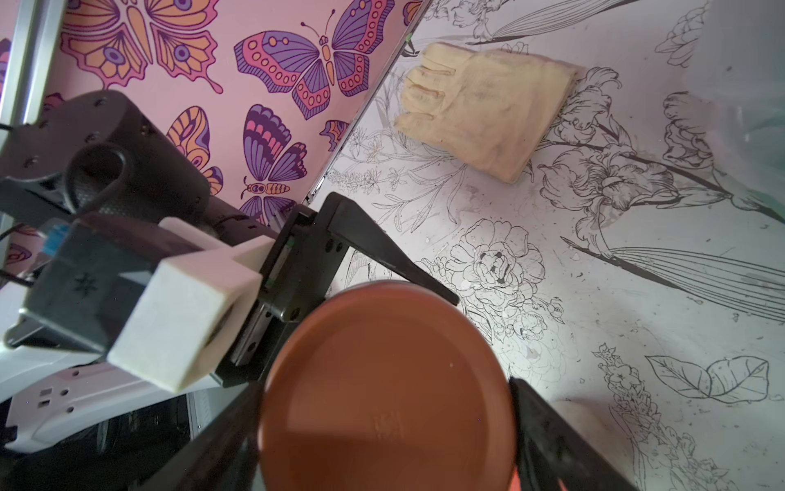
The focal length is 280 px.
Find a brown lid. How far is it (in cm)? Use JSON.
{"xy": [388, 404], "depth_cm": 8.5}
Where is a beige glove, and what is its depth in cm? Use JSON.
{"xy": [483, 101], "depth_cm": 36.5}
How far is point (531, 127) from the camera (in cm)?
32.4
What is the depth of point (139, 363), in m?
0.071
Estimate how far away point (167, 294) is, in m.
0.073
